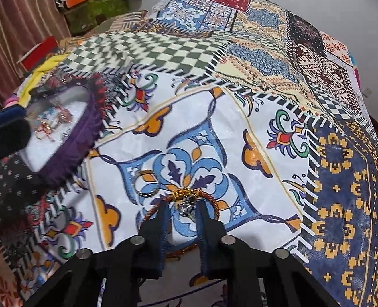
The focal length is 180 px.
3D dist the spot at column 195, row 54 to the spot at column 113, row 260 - 8.1 inches
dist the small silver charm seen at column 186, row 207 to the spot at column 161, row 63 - 5.8 inches
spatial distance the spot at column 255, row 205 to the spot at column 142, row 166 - 3.7 inches
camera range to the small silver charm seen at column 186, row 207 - 5.0 inches
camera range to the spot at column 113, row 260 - 2.3 inches
